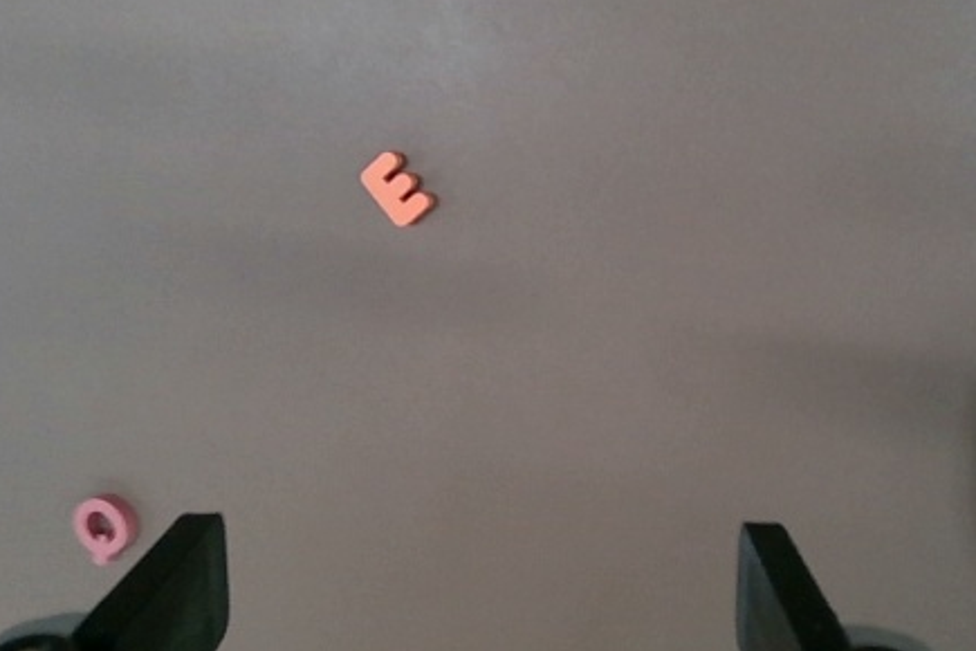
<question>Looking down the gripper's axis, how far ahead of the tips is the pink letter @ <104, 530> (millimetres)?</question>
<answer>about 297 millimetres</answer>
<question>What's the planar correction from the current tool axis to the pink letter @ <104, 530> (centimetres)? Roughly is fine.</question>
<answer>23 centimetres left; 13 centimetres down</answer>
